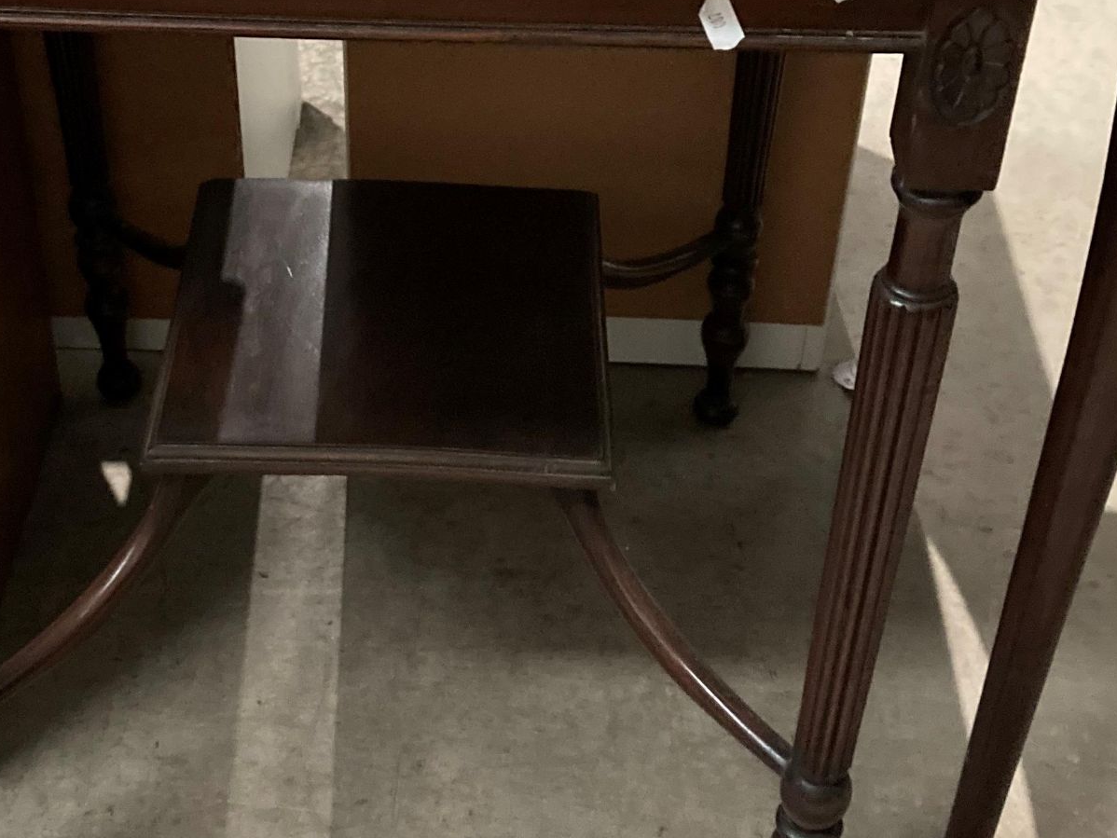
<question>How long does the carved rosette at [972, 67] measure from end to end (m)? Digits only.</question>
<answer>0.05</answer>
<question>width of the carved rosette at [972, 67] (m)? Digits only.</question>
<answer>0.04</answer>
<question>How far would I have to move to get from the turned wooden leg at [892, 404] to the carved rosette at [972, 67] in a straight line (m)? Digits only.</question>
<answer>0.20</answer>
